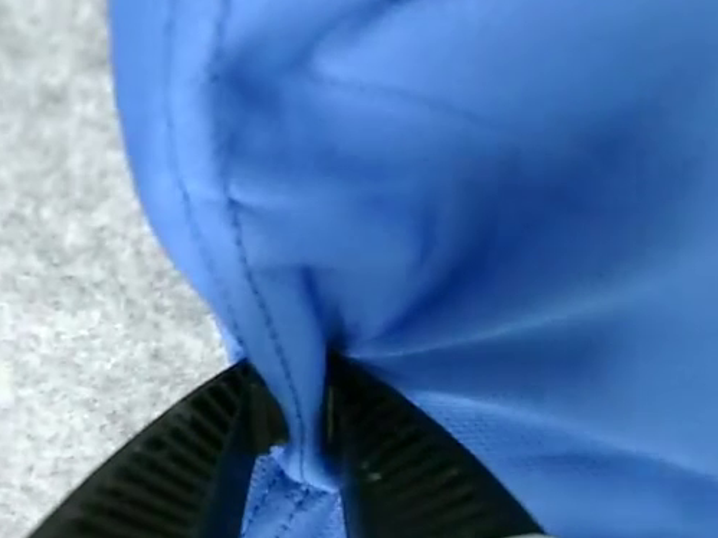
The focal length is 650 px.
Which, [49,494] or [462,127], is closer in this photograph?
[462,127]

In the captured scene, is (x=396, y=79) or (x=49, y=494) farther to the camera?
(x=49, y=494)

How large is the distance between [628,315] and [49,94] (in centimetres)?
9.0

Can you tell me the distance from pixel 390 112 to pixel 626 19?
29 millimetres

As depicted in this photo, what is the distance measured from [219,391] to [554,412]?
0.187ft

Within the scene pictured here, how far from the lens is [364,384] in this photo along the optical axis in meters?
0.110

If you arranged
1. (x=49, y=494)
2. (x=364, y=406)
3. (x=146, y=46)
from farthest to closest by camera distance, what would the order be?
(x=49, y=494)
(x=364, y=406)
(x=146, y=46)

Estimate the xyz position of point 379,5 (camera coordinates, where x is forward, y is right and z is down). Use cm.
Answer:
(7.7, 0.2, -3.1)

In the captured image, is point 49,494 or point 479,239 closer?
point 479,239

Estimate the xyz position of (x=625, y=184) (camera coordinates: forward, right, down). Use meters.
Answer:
(0.091, 0.036, -0.011)

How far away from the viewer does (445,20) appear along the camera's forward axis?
7.8 centimetres

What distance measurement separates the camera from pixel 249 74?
0.267 feet

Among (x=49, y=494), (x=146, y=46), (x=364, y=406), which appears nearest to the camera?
(x=146, y=46)

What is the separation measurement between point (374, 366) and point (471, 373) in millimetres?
16

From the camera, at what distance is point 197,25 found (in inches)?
3.02

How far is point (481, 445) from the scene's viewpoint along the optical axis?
12.0 centimetres

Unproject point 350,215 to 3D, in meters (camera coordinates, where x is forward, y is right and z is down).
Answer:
(0.093, -0.001, -0.008)

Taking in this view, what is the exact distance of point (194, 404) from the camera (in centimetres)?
10.5

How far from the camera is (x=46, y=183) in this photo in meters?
0.093

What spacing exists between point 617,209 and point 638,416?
4.1cm

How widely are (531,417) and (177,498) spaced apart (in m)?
0.061

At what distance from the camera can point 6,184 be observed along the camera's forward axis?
0.305ft

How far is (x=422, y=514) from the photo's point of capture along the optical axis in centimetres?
8.7
